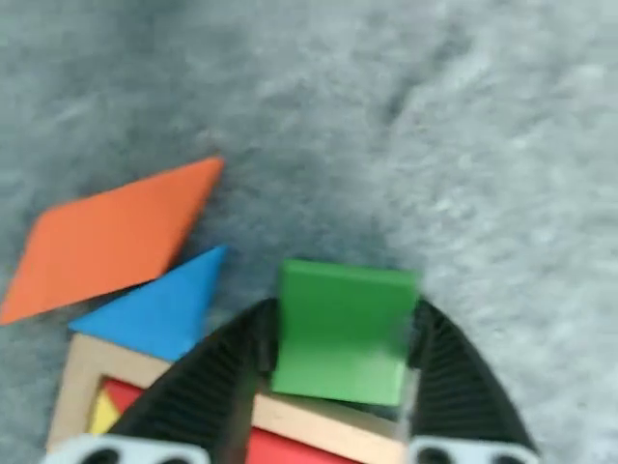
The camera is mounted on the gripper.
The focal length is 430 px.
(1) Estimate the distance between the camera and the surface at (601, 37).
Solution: 10.4 cm
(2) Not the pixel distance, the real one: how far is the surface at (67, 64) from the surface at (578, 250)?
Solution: 14.3 cm
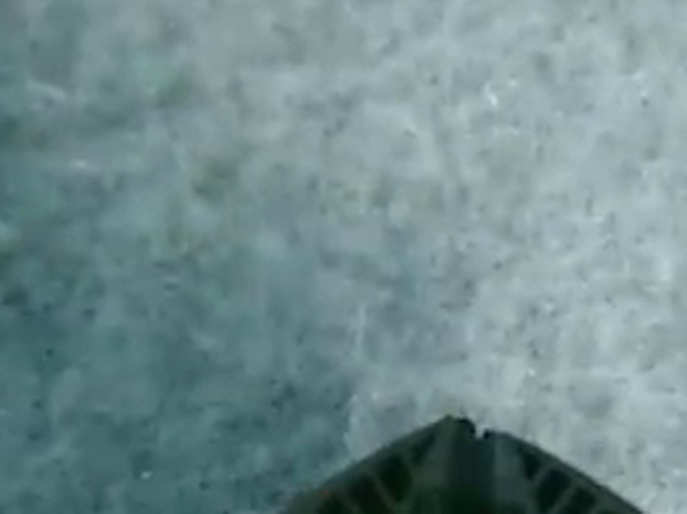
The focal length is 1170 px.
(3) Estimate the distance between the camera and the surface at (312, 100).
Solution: 14.2 cm
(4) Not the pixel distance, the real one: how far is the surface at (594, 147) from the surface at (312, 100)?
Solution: 3.4 cm
